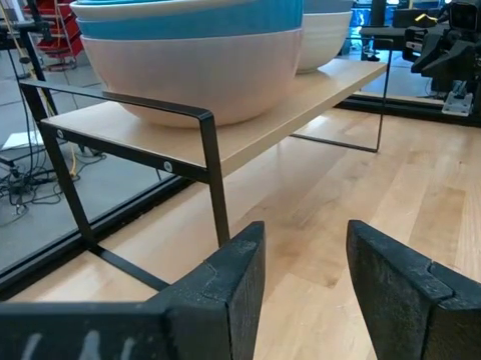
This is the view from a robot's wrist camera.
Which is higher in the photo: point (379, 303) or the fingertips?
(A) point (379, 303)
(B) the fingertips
(B) the fingertips
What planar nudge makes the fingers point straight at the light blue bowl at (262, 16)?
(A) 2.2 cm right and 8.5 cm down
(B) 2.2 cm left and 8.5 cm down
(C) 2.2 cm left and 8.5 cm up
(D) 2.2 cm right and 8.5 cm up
(C) 2.2 cm left and 8.5 cm up
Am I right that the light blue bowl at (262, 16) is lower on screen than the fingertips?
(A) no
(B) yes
(A) no
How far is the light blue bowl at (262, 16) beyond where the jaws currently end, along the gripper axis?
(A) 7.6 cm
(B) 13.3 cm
(B) 13.3 cm
